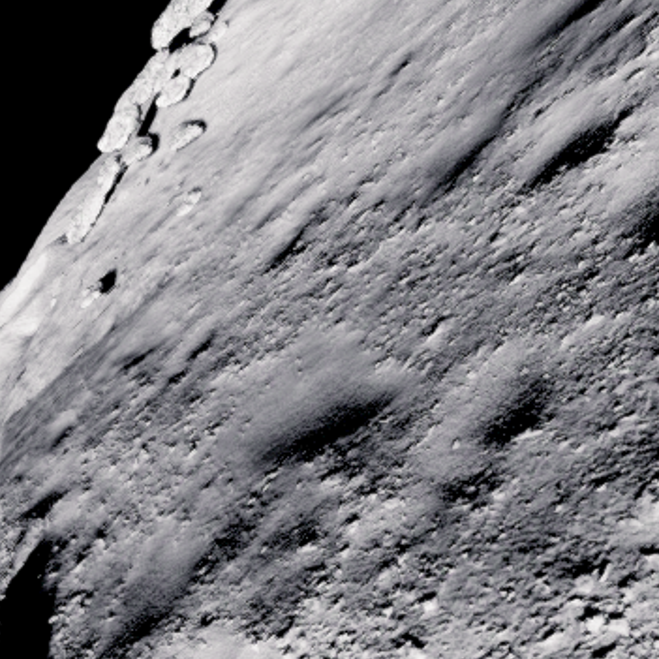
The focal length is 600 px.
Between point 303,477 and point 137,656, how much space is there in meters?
1.50

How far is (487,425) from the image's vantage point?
290cm

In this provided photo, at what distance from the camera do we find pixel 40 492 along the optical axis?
21.2ft

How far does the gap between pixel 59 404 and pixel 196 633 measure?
6053mm

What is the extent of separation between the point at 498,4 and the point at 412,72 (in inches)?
42.6

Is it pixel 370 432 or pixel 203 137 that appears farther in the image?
pixel 203 137

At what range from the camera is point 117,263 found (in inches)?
433

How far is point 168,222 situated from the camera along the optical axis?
10.4 metres

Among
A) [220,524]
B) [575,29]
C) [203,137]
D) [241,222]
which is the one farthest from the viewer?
[203,137]

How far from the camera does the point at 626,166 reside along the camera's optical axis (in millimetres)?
3481

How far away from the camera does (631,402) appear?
2436 millimetres

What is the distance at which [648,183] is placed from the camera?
3.27 m

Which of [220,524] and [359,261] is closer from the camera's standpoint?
[220,524]

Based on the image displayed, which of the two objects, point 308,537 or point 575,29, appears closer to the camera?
point 308,537

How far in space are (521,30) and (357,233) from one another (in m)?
2.38

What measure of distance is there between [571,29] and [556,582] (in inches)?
177

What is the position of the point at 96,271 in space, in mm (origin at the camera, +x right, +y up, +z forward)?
(-4502, 1068, 11792)

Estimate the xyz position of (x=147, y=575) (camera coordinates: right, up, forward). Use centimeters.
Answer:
(-130, -176, 413)

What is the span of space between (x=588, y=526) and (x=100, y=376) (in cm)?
680

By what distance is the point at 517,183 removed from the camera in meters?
4.20

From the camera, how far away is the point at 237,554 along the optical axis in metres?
3.57

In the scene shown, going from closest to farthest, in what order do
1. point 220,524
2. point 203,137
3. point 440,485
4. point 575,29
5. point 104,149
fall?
point 440,485 < point 220,524 < point 575,29 < point 203,137 < point 104,149

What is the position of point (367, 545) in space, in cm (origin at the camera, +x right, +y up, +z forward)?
(18, -108, 289)
